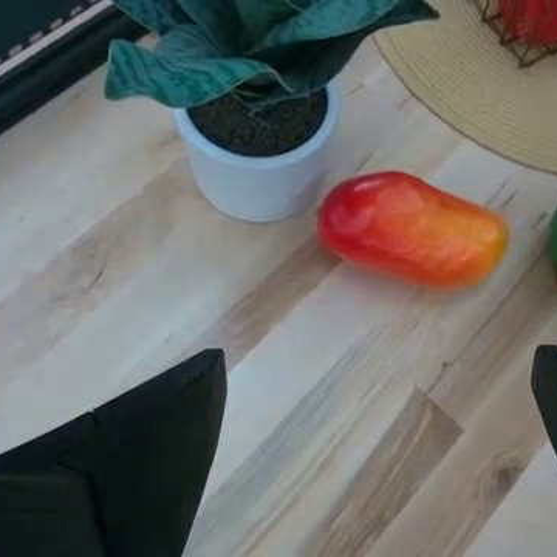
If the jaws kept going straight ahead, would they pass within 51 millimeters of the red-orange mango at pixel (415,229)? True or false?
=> true
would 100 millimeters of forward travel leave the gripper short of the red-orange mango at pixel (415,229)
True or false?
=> true
